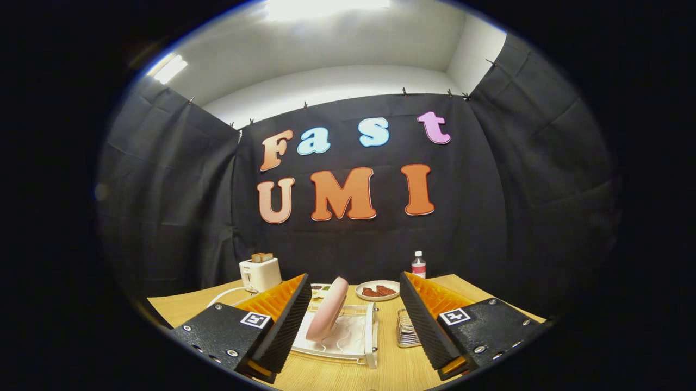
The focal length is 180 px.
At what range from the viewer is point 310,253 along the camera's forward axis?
0.892 metres

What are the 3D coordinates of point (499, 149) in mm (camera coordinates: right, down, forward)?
(901, -379, 770)

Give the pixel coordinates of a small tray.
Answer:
[322, 291]

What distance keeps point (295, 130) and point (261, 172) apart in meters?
0.408

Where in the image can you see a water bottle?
(418, 264)

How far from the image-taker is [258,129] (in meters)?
1.175

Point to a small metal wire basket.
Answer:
[406, 328]

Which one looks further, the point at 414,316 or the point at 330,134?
the point at 330,134

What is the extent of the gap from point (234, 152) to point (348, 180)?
3.098ft

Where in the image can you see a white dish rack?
(359, 347)

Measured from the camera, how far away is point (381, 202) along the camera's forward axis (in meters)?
0.897

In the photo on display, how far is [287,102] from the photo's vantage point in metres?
1.303

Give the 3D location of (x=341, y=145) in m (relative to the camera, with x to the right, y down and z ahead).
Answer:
(-0.072, -0.397, 1.023)

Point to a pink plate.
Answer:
[328, 314]

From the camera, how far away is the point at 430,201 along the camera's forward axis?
860 millimetres

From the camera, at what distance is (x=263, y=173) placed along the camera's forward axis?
3.485 feet

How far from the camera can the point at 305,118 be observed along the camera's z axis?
1132mm

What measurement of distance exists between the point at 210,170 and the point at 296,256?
85.2 cm

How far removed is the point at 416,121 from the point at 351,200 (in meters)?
0.723

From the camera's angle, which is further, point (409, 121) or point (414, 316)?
point (409, 121)

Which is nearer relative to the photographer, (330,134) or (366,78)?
(330,134)

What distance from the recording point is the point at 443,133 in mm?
945
